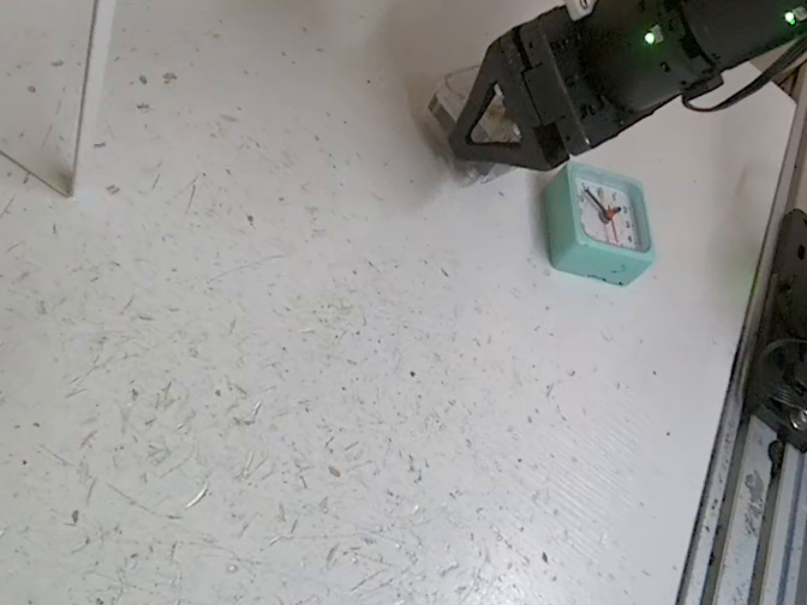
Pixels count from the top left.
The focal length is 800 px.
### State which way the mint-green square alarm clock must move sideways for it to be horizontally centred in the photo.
left

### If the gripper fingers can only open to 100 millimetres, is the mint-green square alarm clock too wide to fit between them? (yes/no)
no

